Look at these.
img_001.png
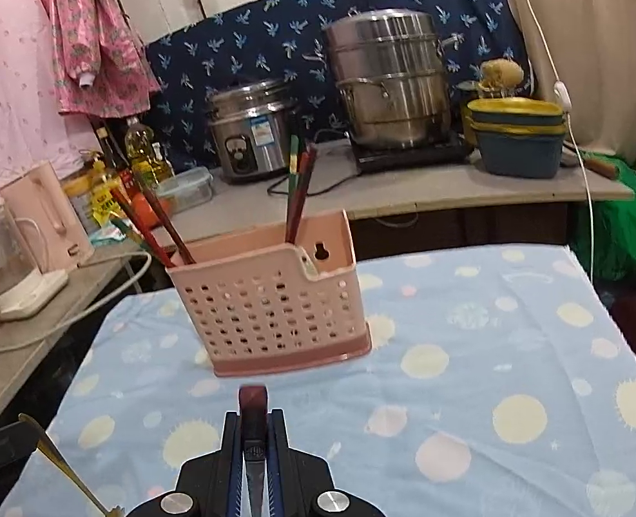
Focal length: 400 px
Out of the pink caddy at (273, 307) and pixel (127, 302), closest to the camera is the pink caddy at (273, 307).
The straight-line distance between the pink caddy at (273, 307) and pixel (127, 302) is 39.3 centimeters.
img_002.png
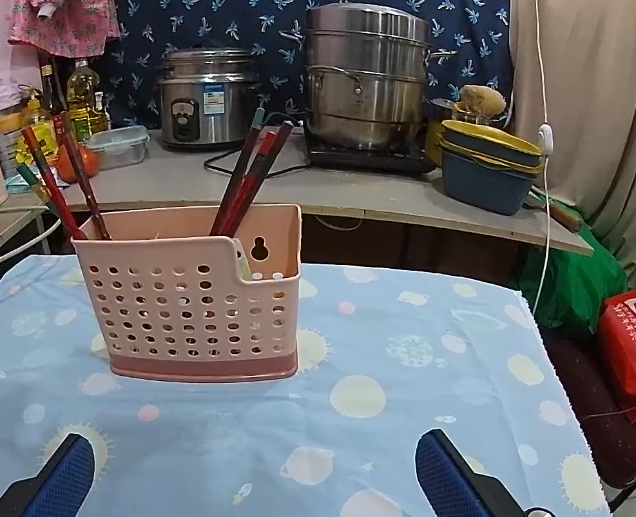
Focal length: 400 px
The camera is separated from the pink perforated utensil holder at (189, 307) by 31.0 centimeters.
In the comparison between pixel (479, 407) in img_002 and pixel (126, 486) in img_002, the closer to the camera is pixel (126, 486) in img_002.
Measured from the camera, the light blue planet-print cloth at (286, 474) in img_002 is 26.8 centimeters away.
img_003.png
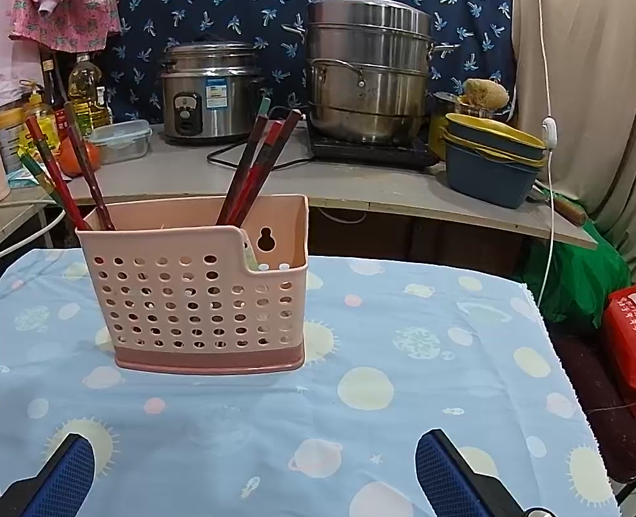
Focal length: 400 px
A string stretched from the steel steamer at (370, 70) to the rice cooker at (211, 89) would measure 36.2 centimeters.
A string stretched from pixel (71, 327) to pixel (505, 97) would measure 100.8 centimeters.
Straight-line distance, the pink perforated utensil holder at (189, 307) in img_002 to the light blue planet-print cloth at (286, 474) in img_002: 15.4 centimeters.
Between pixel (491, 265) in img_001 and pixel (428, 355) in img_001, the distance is 20.7 centimeters.
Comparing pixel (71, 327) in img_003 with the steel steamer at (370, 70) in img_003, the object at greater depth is the steel steamer at (370, 70) in img_003.
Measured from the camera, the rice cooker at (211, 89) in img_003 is 85.2 centimeters away.
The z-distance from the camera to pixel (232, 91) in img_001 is 95.8 centimeters.
